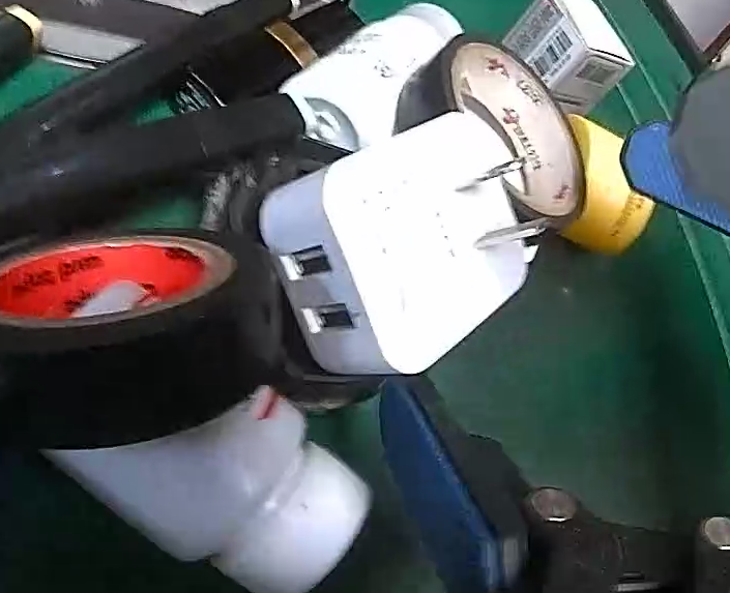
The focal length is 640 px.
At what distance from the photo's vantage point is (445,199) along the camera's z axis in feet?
0.407

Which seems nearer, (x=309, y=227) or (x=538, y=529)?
(x=538, y=529)

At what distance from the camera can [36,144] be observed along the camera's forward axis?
4.59 inches

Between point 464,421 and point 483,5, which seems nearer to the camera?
point 464,421

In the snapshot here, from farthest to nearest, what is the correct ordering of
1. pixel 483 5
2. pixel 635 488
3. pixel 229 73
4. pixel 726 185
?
pixel 483 5, pixel 635 488, pixel 229 73, pixel 726 185

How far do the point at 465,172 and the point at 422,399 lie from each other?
0.159 feet

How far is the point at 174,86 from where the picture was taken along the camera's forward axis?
152 millimetres

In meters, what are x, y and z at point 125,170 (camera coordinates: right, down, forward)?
(-0.049, -0.026, 0.122)

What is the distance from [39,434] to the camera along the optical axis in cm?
7.8

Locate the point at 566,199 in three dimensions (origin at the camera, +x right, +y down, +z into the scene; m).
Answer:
(0.055, -0.024, 0.165)

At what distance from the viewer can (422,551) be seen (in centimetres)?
14.8

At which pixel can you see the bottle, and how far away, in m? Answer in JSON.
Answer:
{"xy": [256, 495], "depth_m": 0.102}

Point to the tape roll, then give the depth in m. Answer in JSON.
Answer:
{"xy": [101, 338], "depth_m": 0.076}

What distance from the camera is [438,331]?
119mm

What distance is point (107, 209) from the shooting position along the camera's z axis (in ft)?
0.401

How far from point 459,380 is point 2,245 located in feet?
0.398

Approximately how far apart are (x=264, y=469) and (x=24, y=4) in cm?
15.4

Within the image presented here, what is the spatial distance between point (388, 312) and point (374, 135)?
0.065 m

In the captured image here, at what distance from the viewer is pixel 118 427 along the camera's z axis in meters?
0.080

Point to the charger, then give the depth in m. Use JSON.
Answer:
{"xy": [402, 256], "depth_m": 0.115}
